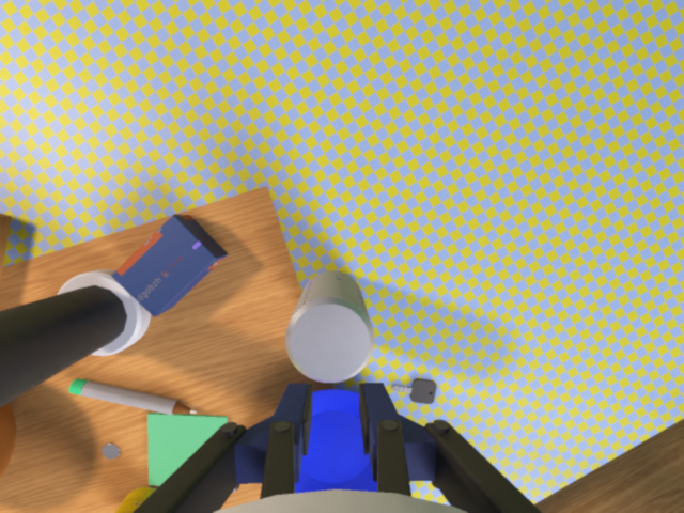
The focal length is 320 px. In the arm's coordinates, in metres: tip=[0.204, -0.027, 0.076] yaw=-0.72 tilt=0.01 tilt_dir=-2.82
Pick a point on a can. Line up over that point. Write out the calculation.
Can: at (330, 329)
Spot straight below the gripper: (336, 313)
Offset right in the picture ~ -0.004 m
Offset up in the picture ~ -0.012 m
Picture right, in the arm's axes = (cos(yaw), sin(yaw)) = (cos(-0.72), sin(-0.72)) = (0.752, -0.659)
Picture up, in the arm's axes = (-sin(yaw), cos(yaw)) = (0.659, 0.752)
Move = offset right * picture right + offset up * picture up = -0.004 * (0.752, -0.659) + (-0.012) * (0.659, 0.752) = (-0.011, -0.006) m
New position = tip + move = (0.204, -0.027) + (-0.011, -0.006) = (0.193, -0.033) m
Distance to move = sqrt((-0.011)**2 + (-0.006)**2) = 0.013 m
Already lined up (within 0.02 m)? 0.013 < 0.02, so yes
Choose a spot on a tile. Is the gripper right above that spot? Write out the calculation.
Tile: at (176, 440)
Spot straight below the gripper: (336, 313)
Offset right in the picture ~ -0.185 m
Offset up in the picture ~ -0.185 m
Picture right, in the arm's axes = (cos(yaw), sin(yaw)) = (cos(-0.72), sin(-0.72)) = (0.752, -0.659)
Picture up, in the arm's axes = (-sin(yaw), cos(yaw)) = (0.659, 0.752)
Move = offset right * picture right + offset up * picture up = -0.185 * (0.752, -0.659) + (-0.185) * (0.659, 0.752) = (-0.261, -0.017) m
New position = tip + move = (0.204, -0.027) + (-0.261, -0.017) = (-0.057, -0.044) m
Distance to move = sqrt((-0.261)**2 + (-0.017)**2) = 0.262 m
Lined up (within 0.02 m)? 0.262 >= 0.02, so no
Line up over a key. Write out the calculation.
Key: at (419, 390)
Spot straight below the gripper: (336, 313)
Offset right in the picture ~ 0.093 m
Offset up in the picture ~ -0.127 m
Picture right, in the arm's axes = (cos(yaw), sin(yaw)) = (cos(-0.72), sin(-0.72)) = (0.752, -0.659)
Picture up, in the arm's axes = (-sin(yaw), cos(yaw)) = (0.659, 0.752)
Move = offset right * picture right + offset up * picture up = 0.093 * (0.752, -0.659) + (-0.127) * (0.659, 0.752) = (-0.014, -0.157) m
New position = tip + move = (0.204, -0.027) + (-0.014, -0.157) = (0.190, -0.184) m
Distance to move = sqrt((-0.014)**2 + (-0.157)**2) = 0.158 m
Already lined up (within 0.02 m)? 0.158 >= 0.02, so no
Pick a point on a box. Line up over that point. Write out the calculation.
Box: at (169, 264)
Spot straight below the gripper: (336, 313)
Offset right in the picture ~ -0.162 m
Offset up in the picture ~ 0.024 m
Picture right, in the arm's axes = (cos(yaw), sin(yaw)) = (cos(-0.72), sin(-0.72)) = (0.752, -0.659)
Picture up, in the arm's axes = (-sin(yaw), cos(yaw)) = (0.659, 0.752)
Move = offset right * picture right + offset up * picture up = -0.162 * (0.752, -0.659) + 0.024 * (0.659, 0.752) = (-0.106, 0.125) m
New position = tip + move = (0.204, -0.027) + (-0.106, 0.125) = (0.098, 0.098) m
Distance to move = sqrt((-0.106)**2 + 0.125**2) = 0.164 m
Already lined up (within 0.02 m)? 0.164 >= 0.02, so no
